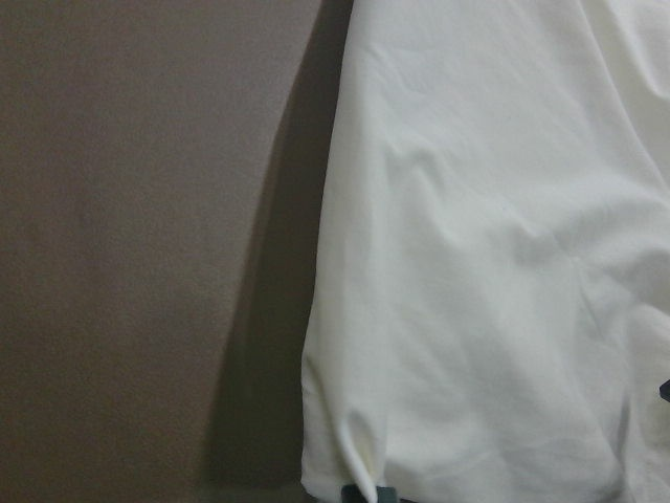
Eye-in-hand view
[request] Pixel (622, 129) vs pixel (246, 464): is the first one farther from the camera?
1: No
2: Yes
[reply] 2: Yes
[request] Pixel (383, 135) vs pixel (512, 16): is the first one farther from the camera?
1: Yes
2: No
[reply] 2: No
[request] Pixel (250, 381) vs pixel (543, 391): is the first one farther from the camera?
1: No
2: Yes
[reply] 1: No
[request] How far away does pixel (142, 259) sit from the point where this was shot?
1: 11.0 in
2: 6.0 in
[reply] 2: 6.0 in
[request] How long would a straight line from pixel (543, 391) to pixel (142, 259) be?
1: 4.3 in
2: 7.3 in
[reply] 2: 7.3 in
